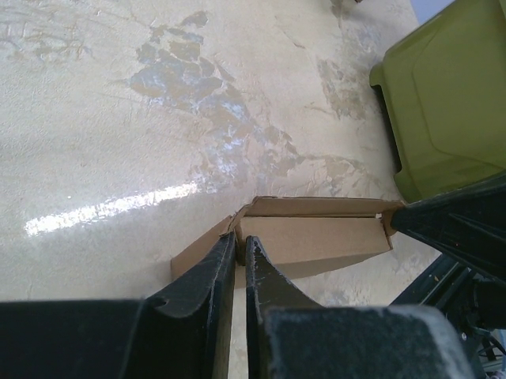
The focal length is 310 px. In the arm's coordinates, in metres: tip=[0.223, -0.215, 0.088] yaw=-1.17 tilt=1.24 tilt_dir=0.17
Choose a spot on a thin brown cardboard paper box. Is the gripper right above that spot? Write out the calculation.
Thin brown cardboard paper box: pixel (311, 236)
Going straight down, the gripper lands at: (184, 257)
Gap right in the image: about 0.046 m
Gap up in the image: about 0.008 m
Image right, in the arm's axes = (cos(yaw), sin(yaw)) = (cos(-1.17), sin(-1.17)) = (0.390, -0.921)
Image up, in the arm's axes = (-sin(yaw), cos(yaw)) = (0.921, 0.390)
Move = gap right * image right + gap up * image up = 0.046 * (0.390, -0.921) + 0.008 * (0.921, 0.390) = (0.025, -0.039) m
Target = tip + move = (0.223, -0.215) + (0.025, -0.039) = (0.248, -0.254) m
Distance to move = sqrt(0.025^2 + (-0.039)^2) = 0.046 m
Lined up (within 0.02 m)? 0.046 >= 0.02, so no
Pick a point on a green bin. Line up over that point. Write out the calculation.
Green bin: pixel (439, 78)
Going straight down, the gripper lands at: (184, 257)
Gap right in the image: about 0.255 m
Gap up in the image: about 0.209 m
Image right, in the arm's axes = (cos(yaw), sin(yaw)) = (cos(-1.17), sin(-1.17)) = (0.390, -0.921)
Image up, in the arm's axes = (-sin(yaw), cos(yaw)) = (0.921, 0.390)
Move = gap right * image right + gap up * image up = 0.255 * (0.390, -0.921) + 0.209 * (0.921, 0.390) = (0.292, -0.153) m
Target = tip + move = (0.223, -0.215) + (0.292, -0.153) = (0.515, -0.368) m
Distance to move = sqrt(0.292^2 + (-0.153)^2) = 0.330 m
Already lined up (within 0.02 m)? 0.330 >= 0.02, so no
